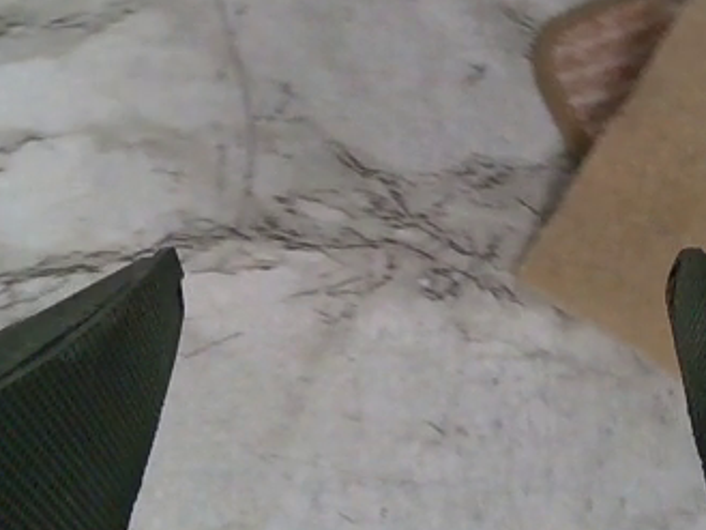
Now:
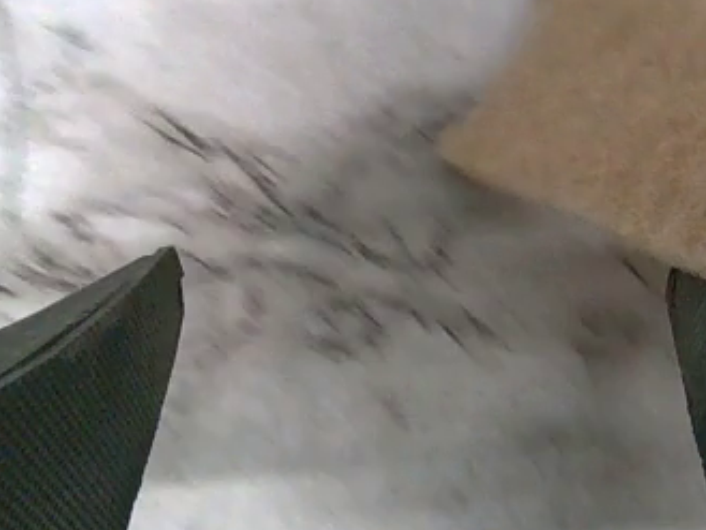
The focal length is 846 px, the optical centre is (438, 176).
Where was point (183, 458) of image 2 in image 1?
[349, 343]
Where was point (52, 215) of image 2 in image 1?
[273, 196]
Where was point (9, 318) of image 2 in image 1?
[247, 253]
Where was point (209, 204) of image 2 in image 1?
[365, 204]
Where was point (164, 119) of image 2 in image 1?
[340, 149]
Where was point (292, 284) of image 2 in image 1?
[411, 255]
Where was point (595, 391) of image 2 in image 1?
[563, 331]
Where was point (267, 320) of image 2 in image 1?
[397, 273]
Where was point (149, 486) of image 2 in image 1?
[329, 356]
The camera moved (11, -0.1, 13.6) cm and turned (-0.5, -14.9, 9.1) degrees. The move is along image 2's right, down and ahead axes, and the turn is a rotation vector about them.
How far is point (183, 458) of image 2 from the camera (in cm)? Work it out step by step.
In image 1: (349, 343)
Lens distortion: small
Without the rotation = (349, 343) rotated by (0.5, 14.9, -9.1) degrees = (597, 332)
Parallax in x = 597 - 183 = 414 px
Pixels from centre = 597 - 438 = 159 px
Depth = (focal length * move right - pixels from centre * move ahead) / parallax = (846 * 11 - 159 * 13.6) / 414 = (9306 - 2162.4) / 414 = 7143.6 / 414 = 17.3 cm
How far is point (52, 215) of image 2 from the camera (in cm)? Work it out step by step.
In image 1: (273, 196)
Lens distortion: small
Without the rotation = (273, 196) rotated by (0.5, 14.9, -9.1) degrees = (499, 196)
Parallax in x = 499 - 52 = 447 px
Pixels from centre = 499 - 438 = 61 px
Depth = (focal length * move right - pixels from centre * move ahead) / parallax = (846 * 11 - 61 * 13.6) / 447 = (9306 - 829.6) / 447 = 8476.4 / 447 = 19.0 cm
